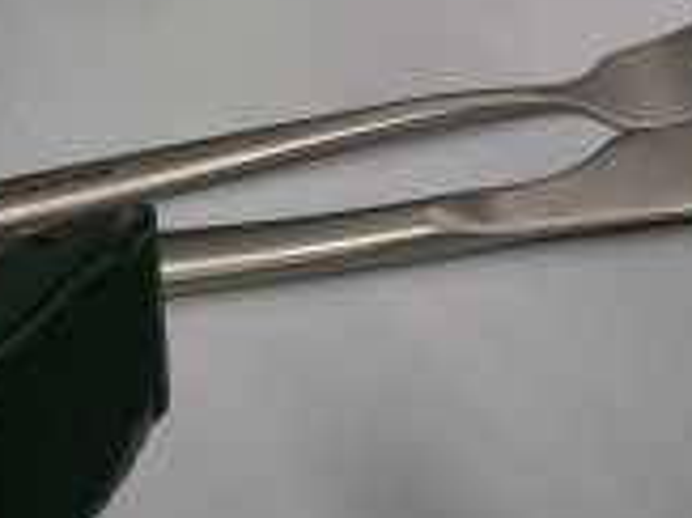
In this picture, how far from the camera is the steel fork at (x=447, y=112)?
~17.7 centimeters

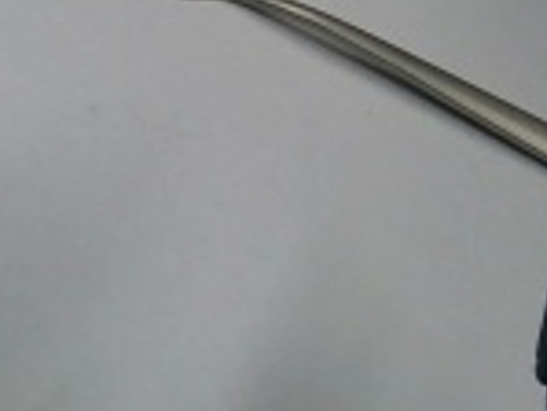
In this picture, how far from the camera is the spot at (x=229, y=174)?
~18.8 centimeters

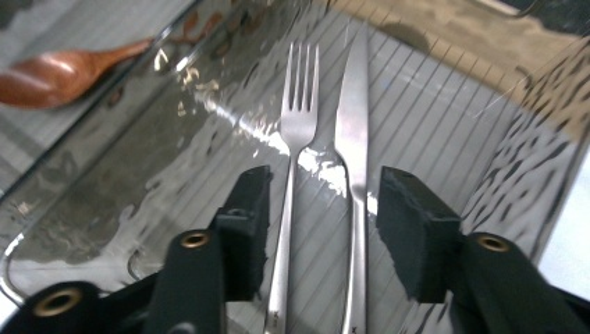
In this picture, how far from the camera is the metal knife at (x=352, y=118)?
~19.9 centimeters

